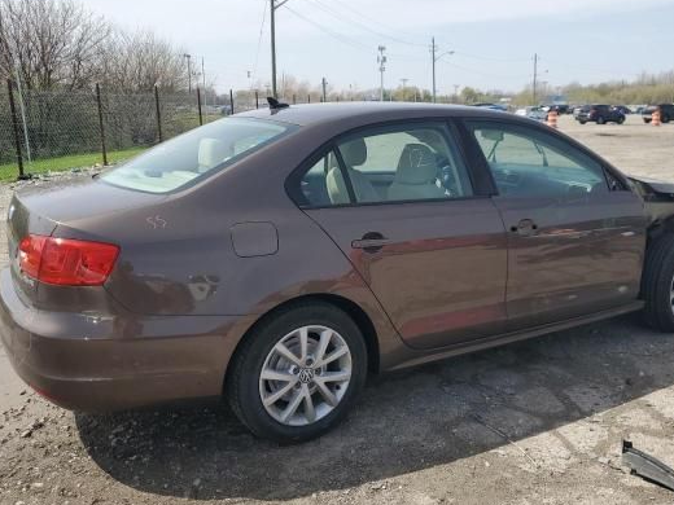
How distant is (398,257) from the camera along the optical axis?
3374mm

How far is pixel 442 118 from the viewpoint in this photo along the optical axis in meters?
3.79

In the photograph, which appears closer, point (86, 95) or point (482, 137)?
point (482, 137)

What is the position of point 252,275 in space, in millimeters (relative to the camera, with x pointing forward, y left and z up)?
(2985, 371, -100)

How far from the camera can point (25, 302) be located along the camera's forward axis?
2960 mm

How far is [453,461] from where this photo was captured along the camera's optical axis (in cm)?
313

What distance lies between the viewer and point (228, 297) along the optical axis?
2.94 metres

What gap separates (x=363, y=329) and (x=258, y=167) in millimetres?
975

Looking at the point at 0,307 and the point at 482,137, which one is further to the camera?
the point at 482,137

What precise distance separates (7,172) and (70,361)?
1454cm

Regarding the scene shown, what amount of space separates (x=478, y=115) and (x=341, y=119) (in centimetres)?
86

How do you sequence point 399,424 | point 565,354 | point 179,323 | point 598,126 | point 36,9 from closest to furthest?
point 179,323 → point 399,424 → point 565,354 → point 36,9 → point 598,126

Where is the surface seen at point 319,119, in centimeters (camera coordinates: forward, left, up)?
(349, 9, 68)

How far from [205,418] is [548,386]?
1970 millimetres

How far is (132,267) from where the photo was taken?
9.16 ft

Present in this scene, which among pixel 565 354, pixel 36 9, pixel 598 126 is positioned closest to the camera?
pixel 565 354

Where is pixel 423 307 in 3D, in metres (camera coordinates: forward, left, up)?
(3.51, -0.45, -0.29)

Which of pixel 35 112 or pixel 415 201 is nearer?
pixel 415 201

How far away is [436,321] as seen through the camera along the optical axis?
141 inches

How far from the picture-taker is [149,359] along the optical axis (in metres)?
2.85

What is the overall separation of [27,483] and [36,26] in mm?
26579

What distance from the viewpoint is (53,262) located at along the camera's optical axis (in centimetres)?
279

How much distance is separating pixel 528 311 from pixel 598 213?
2.69ft
